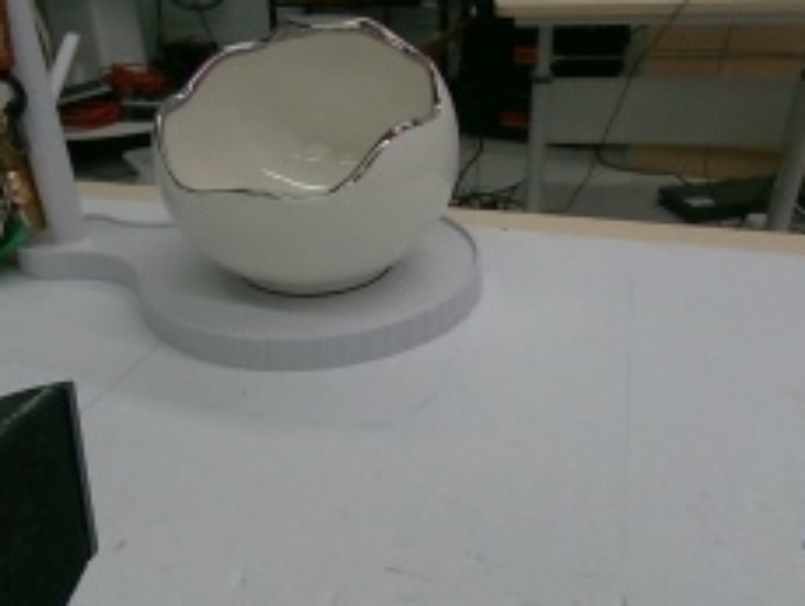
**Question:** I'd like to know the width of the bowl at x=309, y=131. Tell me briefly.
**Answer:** It measures about 0.12 m.

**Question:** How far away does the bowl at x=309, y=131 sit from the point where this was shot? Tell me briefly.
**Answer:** Maybe 0.38 m.

